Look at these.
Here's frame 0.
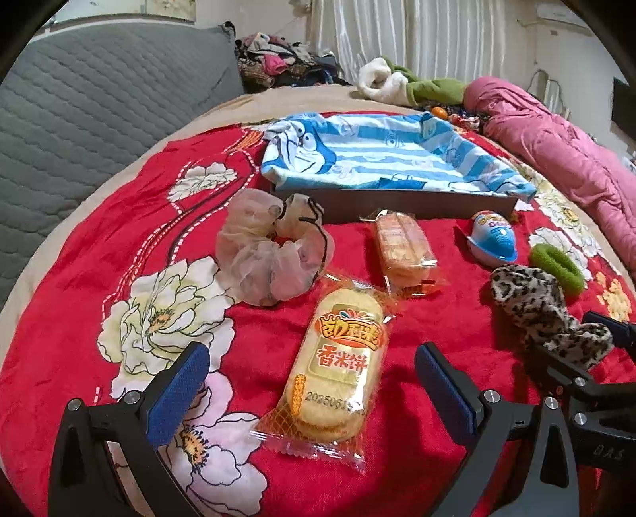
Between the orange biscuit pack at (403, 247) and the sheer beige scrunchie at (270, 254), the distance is 4 in.
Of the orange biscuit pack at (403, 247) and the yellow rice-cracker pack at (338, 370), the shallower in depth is the yellow rice-cracker pack.
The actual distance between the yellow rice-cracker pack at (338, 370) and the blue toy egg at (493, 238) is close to 7 in.
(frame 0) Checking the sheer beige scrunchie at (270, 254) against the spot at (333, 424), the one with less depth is the spot at (333, 424).
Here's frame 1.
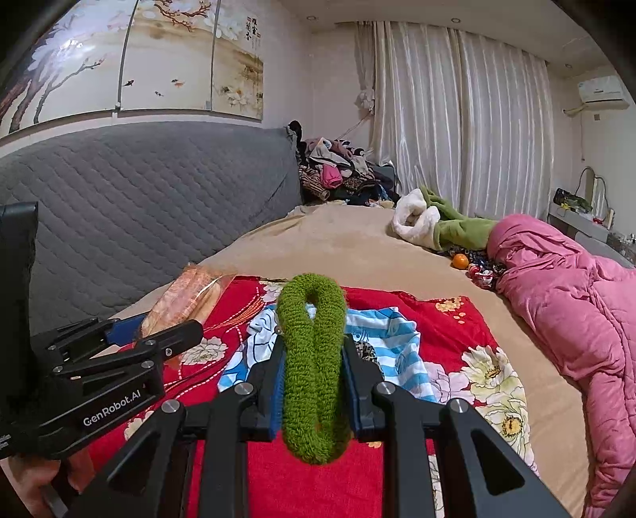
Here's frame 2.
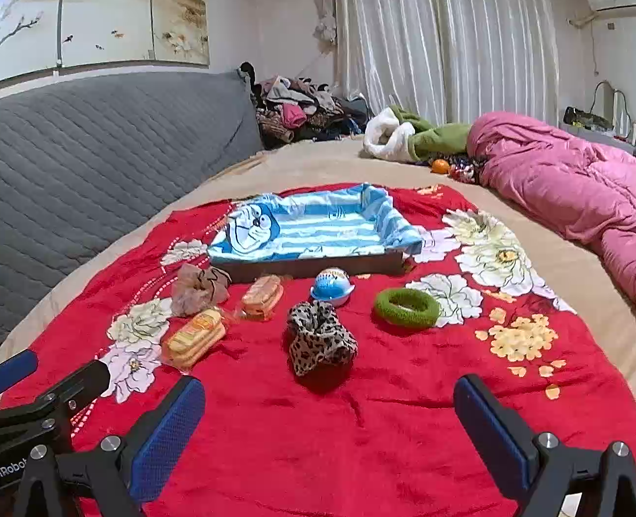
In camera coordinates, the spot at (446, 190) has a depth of 27 in.
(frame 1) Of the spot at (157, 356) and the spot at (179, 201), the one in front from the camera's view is the spot at (157, 356).
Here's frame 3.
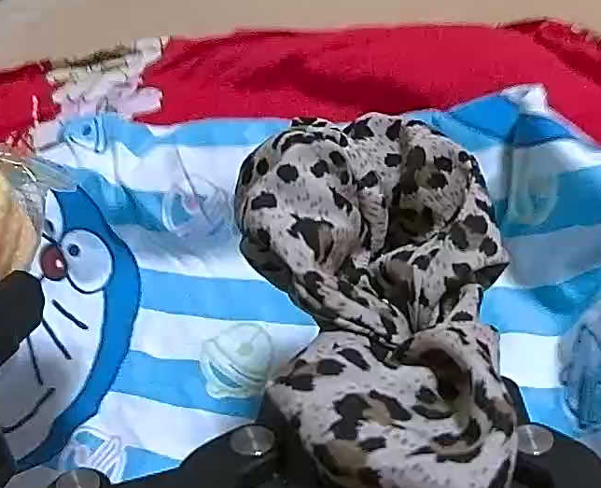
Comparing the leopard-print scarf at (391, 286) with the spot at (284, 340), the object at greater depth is the spot at (284, 340).
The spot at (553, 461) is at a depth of 3 in.
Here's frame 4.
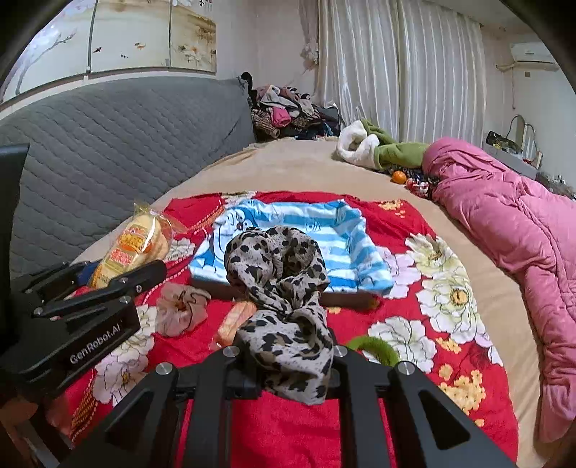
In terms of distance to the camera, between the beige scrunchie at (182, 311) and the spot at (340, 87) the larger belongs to the spot at (340, 87).
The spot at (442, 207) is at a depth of 24 in.
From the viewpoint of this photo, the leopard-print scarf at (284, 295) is 4 in away.
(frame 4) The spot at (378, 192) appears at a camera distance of 28 in.
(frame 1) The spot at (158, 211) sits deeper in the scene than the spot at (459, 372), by 13 in.
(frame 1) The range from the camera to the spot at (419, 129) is 78 in.
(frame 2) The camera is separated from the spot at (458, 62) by 82 in.
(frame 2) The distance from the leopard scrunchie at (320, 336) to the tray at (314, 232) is 14 in.
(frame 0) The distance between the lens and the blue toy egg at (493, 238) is 6 in.
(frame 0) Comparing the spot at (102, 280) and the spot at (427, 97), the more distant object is the spot at (427, 97).
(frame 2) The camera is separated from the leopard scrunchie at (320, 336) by 10 in.
